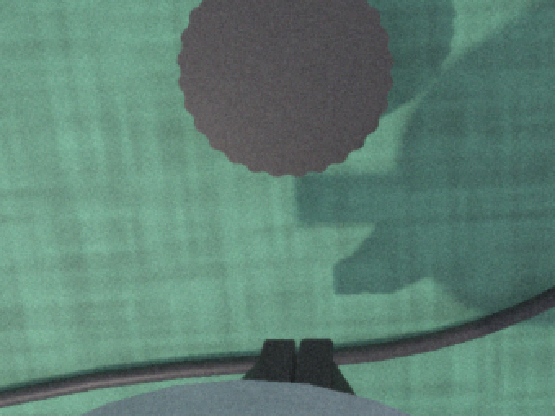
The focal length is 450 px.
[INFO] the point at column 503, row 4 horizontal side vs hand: Right.
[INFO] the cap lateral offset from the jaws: 0.2 centimeters to the left.
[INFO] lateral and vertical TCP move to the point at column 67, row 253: 7.8 centimeters to the left, then 2.0 centimeters up.
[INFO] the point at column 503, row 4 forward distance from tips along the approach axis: 2.5 centimeters.
